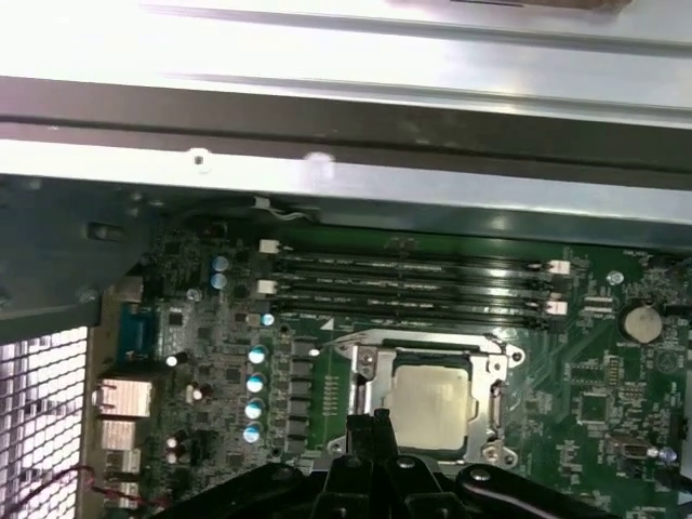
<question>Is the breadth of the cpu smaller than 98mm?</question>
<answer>Yes</answer>
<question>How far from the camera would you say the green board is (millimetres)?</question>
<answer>~232mm</answer>
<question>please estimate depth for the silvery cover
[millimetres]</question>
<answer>~226mm</answer>
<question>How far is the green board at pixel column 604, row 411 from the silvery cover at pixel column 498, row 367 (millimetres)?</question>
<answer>~67mm</answer>
